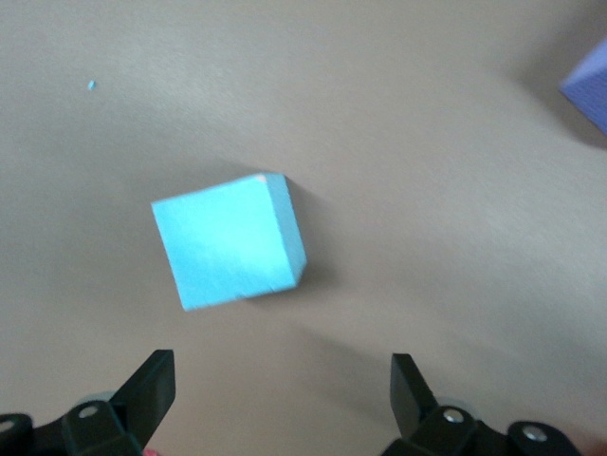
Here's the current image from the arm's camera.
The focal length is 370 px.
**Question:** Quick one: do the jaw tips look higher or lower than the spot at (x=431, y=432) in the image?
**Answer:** higher

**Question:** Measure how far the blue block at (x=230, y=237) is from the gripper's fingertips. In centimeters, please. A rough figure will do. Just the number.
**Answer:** 7

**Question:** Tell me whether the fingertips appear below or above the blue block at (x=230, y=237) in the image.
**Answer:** below

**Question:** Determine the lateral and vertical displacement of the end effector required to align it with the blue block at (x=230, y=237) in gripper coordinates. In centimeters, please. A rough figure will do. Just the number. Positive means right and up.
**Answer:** -3, 6

